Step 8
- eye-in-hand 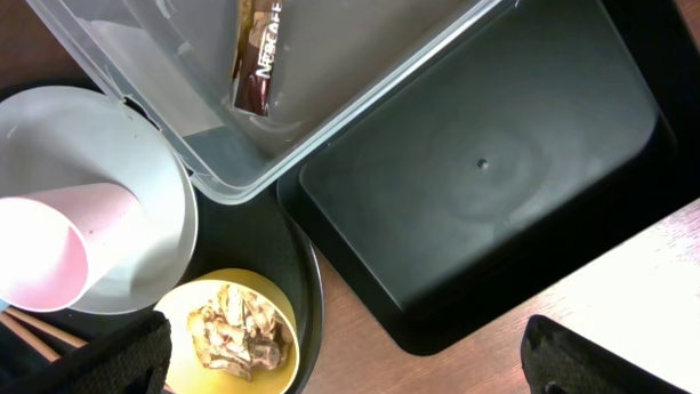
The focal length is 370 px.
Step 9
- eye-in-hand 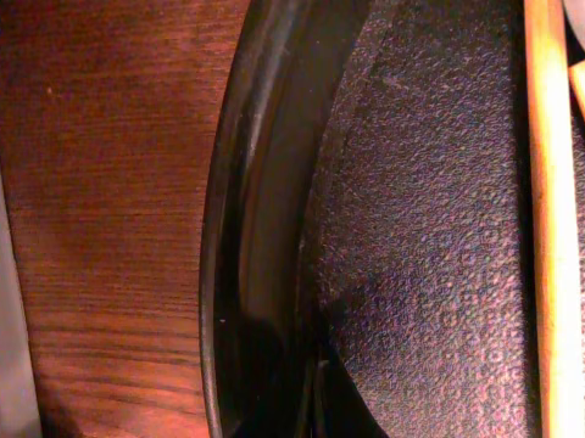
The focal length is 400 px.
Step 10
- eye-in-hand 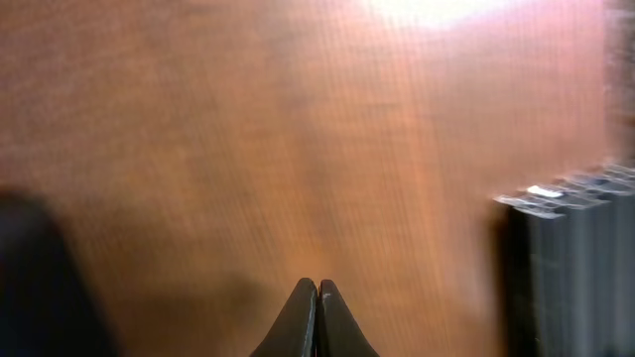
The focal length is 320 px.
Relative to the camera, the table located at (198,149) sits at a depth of 119 mm.
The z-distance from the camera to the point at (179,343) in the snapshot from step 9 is 113 mm.
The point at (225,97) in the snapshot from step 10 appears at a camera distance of 116 mm.
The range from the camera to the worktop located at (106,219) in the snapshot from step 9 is 112 mm.
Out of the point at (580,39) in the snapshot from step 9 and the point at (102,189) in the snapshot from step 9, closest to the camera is the point at (580,39) in the snapshot from step 9.
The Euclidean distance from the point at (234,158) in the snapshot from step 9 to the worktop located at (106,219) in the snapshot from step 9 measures 54 mm.
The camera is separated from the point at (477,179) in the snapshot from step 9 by 83 mm.
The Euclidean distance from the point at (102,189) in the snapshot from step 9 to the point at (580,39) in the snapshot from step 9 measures 116 mm.
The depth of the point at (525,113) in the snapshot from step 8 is 279 mm.
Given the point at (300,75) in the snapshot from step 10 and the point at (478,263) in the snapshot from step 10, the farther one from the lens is the point at (478,263) in the snapshot from step 10.
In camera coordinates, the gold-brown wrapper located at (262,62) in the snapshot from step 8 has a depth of 244 mm.
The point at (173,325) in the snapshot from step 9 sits 112 mm from the camera.
